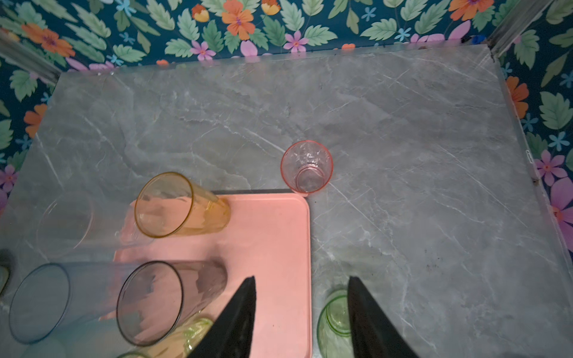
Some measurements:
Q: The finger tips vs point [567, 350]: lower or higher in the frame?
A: higher
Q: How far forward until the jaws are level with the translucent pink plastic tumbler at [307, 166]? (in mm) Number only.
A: 317
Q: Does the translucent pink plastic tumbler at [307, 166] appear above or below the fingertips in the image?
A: above
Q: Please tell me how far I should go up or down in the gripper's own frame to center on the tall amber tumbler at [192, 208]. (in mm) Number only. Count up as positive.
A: -66
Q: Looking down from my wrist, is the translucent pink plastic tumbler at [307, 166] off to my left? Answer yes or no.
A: no
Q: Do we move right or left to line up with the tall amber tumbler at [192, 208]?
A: left
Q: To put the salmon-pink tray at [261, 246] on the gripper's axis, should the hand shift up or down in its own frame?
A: down
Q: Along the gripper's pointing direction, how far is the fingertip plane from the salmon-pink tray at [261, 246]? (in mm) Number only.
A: 218
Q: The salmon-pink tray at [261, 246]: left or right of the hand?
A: left
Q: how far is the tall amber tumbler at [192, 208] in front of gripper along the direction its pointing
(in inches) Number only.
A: 6.0
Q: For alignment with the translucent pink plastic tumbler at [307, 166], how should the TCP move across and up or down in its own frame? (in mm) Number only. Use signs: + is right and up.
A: [22, -83]
